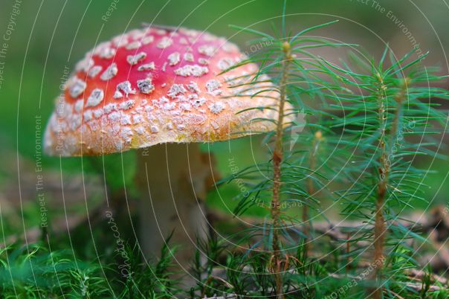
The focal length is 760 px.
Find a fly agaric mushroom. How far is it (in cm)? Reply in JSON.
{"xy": [162, 118], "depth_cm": 29.2}
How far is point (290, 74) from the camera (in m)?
0.262
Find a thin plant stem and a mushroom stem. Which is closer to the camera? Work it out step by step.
Thin plant stem: pixel (277, 179), depth ≈ 26.6 cm
Mushroom stem: pixel (172, 201), depth ≈ 34.1 cm
Comparison: 26.6 < 34.1
Closer: thin plant stem
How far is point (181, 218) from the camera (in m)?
0.341
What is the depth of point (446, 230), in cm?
37.3
